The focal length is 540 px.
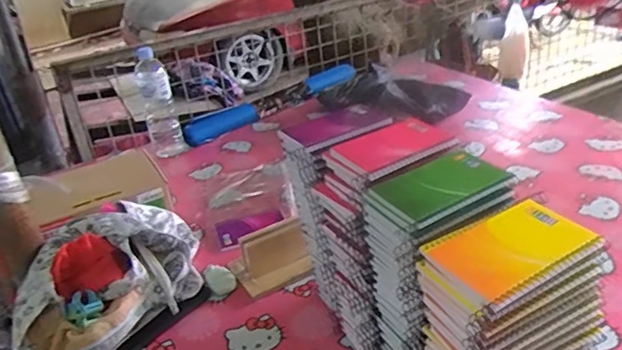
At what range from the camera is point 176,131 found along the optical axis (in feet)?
4.496

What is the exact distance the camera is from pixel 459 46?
1.766 metres

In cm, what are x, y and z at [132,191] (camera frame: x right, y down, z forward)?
(-35.0, 3.3, 106.5)

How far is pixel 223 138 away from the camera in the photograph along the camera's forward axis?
56.40 inches

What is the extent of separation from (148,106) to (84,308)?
25.84 inches

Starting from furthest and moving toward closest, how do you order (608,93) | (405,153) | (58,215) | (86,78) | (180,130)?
(608,93)
(86,78)
(180,130)
(58,215)
(405,153)

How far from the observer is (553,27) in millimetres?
2201

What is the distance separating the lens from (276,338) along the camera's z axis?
78.9 centimetres

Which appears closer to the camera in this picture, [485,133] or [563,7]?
[485,133]

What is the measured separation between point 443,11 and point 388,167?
1.443 meters

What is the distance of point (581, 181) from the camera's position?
3.528 feet

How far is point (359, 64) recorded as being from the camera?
177.6 centimetres

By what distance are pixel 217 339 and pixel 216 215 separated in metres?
0.342

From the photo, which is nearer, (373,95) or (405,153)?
(405,153)

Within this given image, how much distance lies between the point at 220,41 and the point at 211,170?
0.452 m

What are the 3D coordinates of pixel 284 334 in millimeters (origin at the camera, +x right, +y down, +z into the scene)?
(-39, 232, 792)

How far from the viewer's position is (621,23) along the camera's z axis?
2101mm

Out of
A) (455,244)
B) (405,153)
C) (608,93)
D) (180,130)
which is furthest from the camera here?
(608,93)

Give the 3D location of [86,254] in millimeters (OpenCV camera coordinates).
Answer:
(-332, 118, 802)

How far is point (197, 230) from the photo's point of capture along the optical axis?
105.8cm

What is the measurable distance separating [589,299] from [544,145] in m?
0.809

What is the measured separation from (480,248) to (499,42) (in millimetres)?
1666

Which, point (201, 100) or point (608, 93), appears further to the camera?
point (608, 93)
